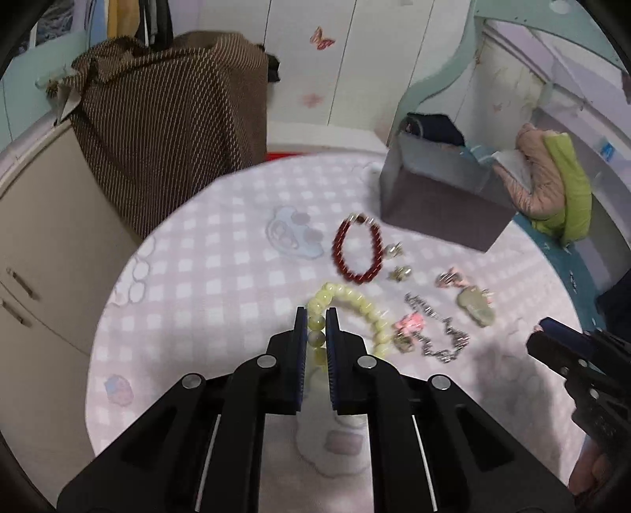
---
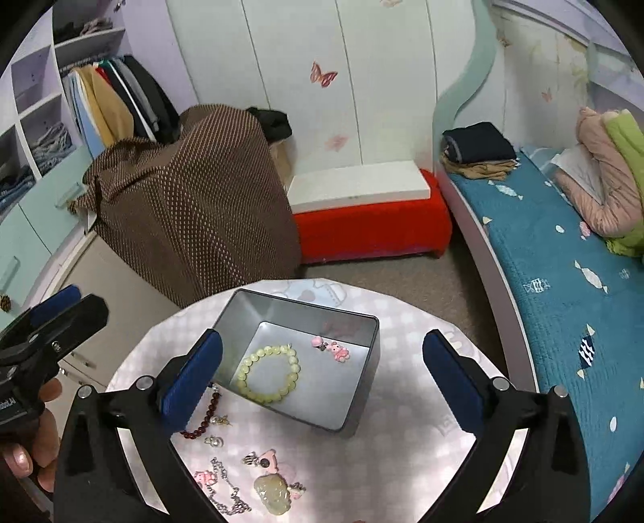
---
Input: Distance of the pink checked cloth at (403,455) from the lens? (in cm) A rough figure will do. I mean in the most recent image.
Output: Its depth is about 16 centimeters.
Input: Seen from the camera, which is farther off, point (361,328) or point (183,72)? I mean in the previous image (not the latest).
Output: Point (183,72) is the farther one.
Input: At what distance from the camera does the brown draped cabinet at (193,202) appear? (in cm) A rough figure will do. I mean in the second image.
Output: About 52 centimeters from the camera.
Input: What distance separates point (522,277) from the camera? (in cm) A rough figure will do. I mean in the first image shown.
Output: The depth is 22 centimeters.
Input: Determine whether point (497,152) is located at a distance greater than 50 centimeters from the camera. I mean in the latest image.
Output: Yes.
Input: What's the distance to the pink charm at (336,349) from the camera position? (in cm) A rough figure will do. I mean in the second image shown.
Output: Close to 24 centimeters.
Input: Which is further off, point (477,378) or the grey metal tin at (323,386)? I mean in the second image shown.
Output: I think the grey metal tin at (323,386).
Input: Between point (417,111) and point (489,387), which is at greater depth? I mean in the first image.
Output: The farther one is point (417,111).
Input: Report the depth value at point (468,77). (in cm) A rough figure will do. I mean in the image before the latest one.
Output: 93 centimeters or so.
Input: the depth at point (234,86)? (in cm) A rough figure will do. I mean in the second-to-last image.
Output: Maybe 47 centimeters.
